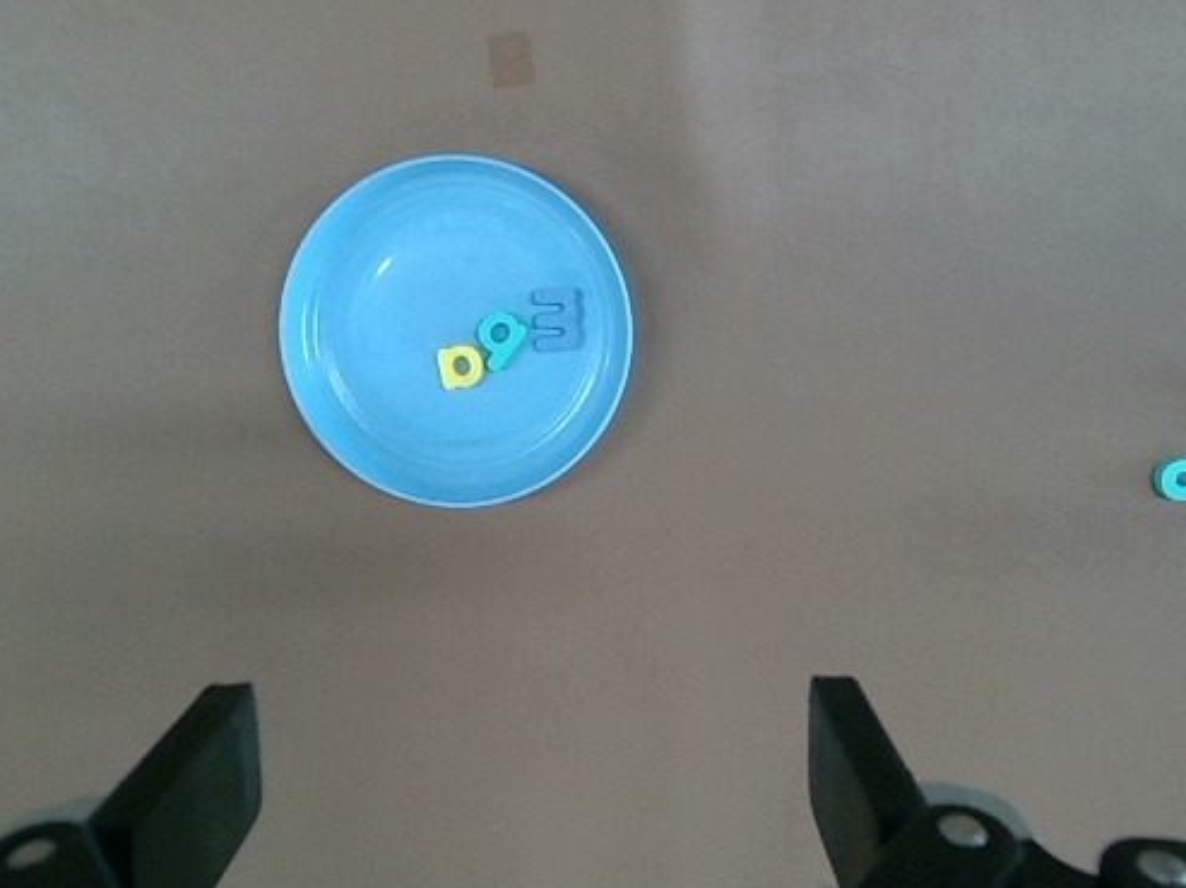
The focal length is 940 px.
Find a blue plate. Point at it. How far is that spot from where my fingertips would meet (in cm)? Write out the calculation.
Where the fingertips would meet: at (538, 697), depth ~ 16.4 cm
Blue plate: at (448, 244), depth ~ 53.6 cm
Ahead = object depth - fingertip depth = 53.6 - 16.4 = 37.2 cm
Right of the fingertips ~ -7.5 cm
Down from the fingertips ~ -12.0 cm
Total distance = sqrt(ahead**2 + right**2 + down**2) = sqrt(37.2**2 + (-7.5)**2 + (-12.0)**2) = 39.8 cm
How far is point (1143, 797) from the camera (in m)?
0.575
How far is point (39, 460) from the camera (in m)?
0.556
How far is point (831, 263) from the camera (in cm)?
54.0
